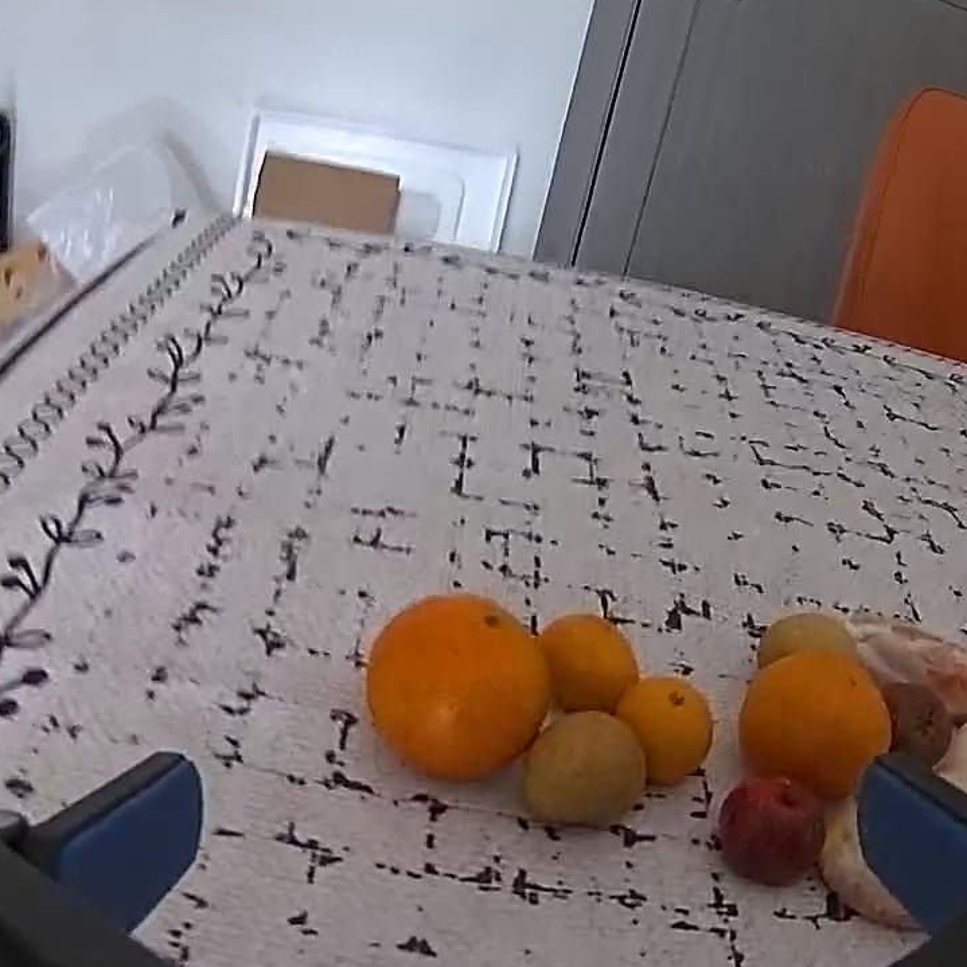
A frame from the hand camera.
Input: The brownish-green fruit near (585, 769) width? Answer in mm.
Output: roughly 27 mm
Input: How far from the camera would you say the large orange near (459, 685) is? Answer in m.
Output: roughly 0.207 m
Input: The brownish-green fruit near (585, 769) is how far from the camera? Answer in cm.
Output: roughly 20.6 cm
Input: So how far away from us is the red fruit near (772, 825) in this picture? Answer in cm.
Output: roughly 20.6 cm
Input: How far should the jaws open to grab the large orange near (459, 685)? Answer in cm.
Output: roughly 4.0 cm
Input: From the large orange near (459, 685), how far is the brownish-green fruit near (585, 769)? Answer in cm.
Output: roughly 3.2 cm
